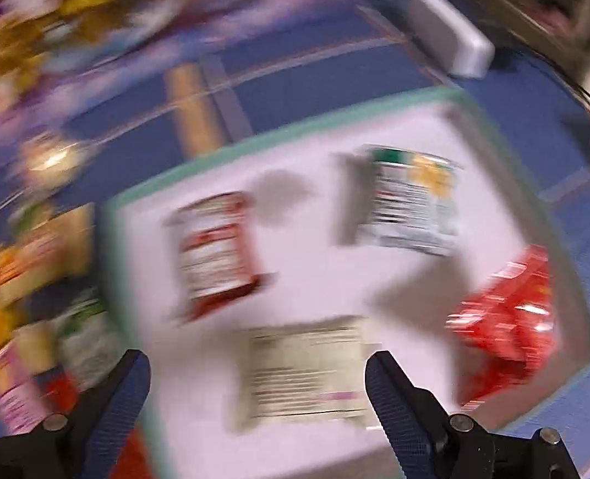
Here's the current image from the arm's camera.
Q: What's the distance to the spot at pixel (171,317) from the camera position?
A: Around 21.6 cm
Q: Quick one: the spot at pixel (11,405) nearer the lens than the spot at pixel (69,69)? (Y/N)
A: Y
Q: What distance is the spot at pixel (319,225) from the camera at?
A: Around 23.3 cm
